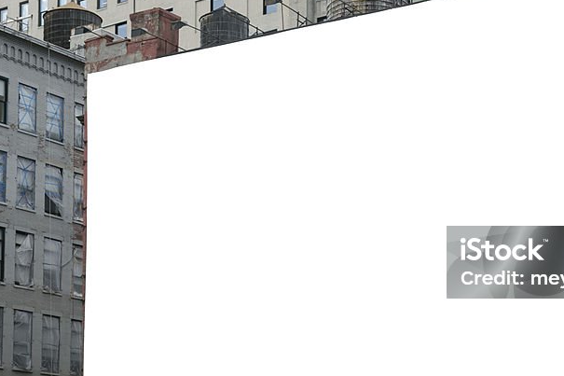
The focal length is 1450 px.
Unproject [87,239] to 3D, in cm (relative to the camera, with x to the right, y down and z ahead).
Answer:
(-728, 191, 5495)

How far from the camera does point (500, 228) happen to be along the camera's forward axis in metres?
45.2

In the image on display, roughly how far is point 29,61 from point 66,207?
6781 millimetres

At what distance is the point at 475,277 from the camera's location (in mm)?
45391

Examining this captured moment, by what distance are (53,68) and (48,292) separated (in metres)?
10.1

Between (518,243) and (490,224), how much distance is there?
1.06 metres

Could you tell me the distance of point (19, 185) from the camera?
6368 centimetres

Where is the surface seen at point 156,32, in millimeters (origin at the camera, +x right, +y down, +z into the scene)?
(-4822, -5972, 55968)

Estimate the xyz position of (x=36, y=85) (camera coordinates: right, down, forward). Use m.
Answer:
(-10.86, -4.55, 65.03)

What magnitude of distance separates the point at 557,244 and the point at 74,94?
2964cm

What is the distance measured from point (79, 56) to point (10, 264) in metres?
10.5

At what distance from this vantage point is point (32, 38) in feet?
213

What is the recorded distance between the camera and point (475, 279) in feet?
149

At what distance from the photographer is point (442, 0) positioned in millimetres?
47830

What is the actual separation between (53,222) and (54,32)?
17.8 m

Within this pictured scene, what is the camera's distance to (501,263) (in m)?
45.1

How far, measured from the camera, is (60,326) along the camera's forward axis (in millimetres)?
65208

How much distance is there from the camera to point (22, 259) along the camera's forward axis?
63.4 meters
